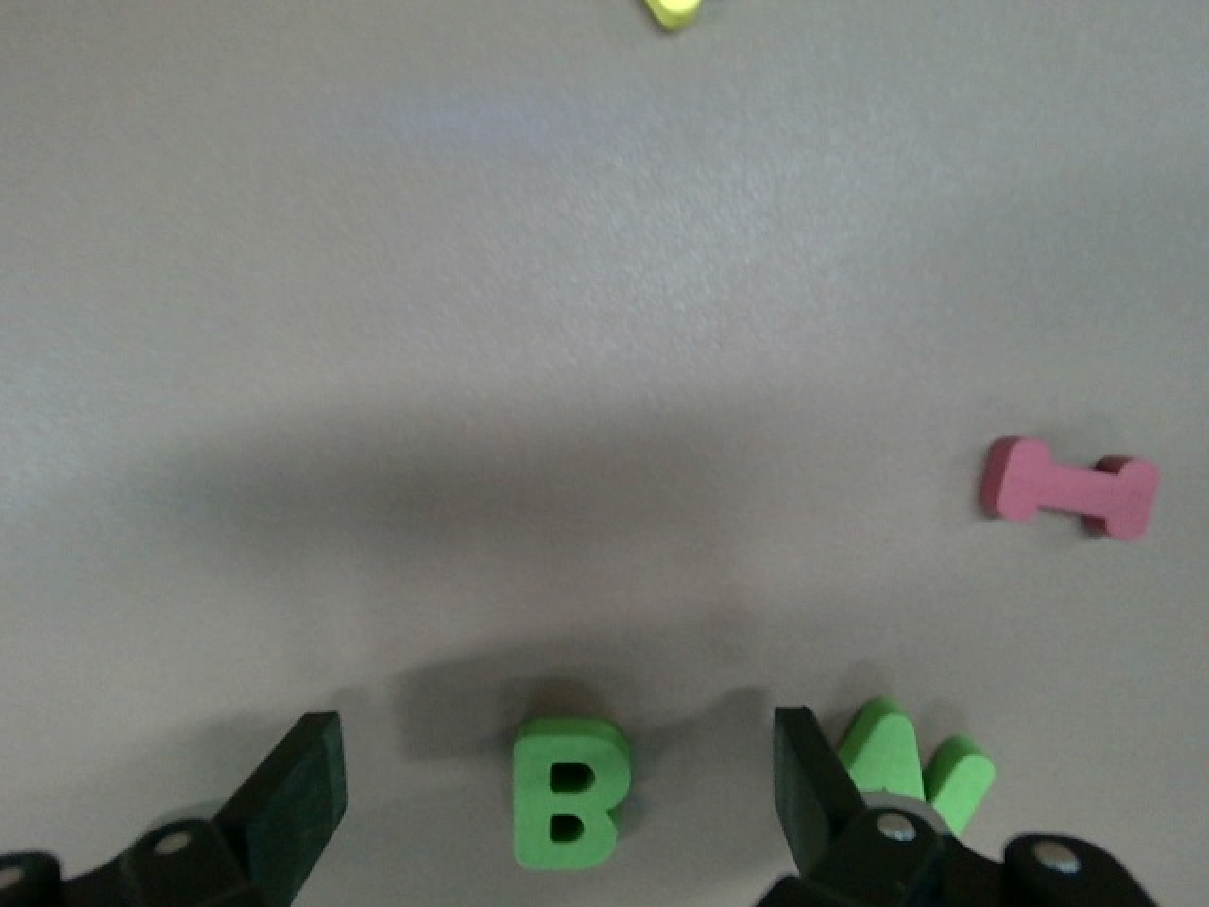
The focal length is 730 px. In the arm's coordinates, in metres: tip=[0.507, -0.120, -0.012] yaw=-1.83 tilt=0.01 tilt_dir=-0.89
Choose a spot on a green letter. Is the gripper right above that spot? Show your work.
Green letter: at (569, 760)
Going straight down, the gripper lands at: (560, 722)
Offset right in the image ≈ 0.002 m
Offset up in the image ≈ -0.003 m
Image right, in the arm's axes = (cos(yaw), sin(yaw)) = (cos(-1.83), sin(-1.83)) = (-0.256, -0.967)
Image up, in the arm's axes = (-sin(yaw), cos(yaw)) = (0.967, -0.256)
Move = offset right × image right + offset up × image up = 0.002 × (-0.256, -0.967) + (-0.003) × (0.967, -0.256) = (-0.003, -0.001) m
New position = tip + move = (0.507, -0.120) + (-0.003, -0.001) = (0.504, -0.121) m
Length of the move = √((-0.003)² + (-0.001)²) = 0.003 m
Lined up (within 0.02 m)? 0.003 < 0.02, so yes
